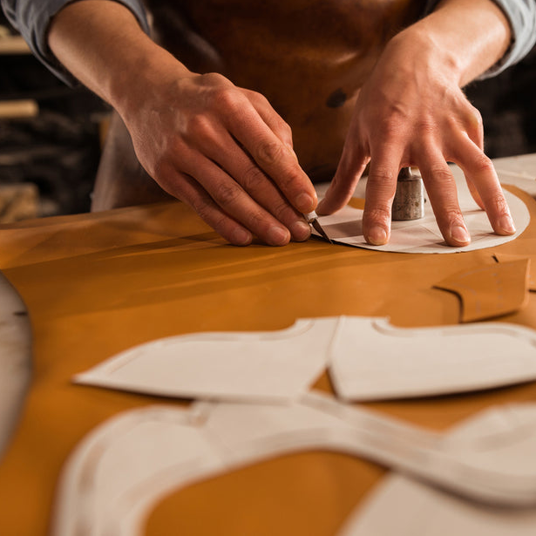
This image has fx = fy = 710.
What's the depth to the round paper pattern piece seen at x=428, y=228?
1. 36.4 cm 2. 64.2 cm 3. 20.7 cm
2. 64.2 cm

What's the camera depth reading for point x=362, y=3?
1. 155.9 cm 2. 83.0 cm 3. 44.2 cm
2. 83.0 cm

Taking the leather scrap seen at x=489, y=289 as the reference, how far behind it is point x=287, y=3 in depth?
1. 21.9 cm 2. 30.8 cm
2. 30.8 cm

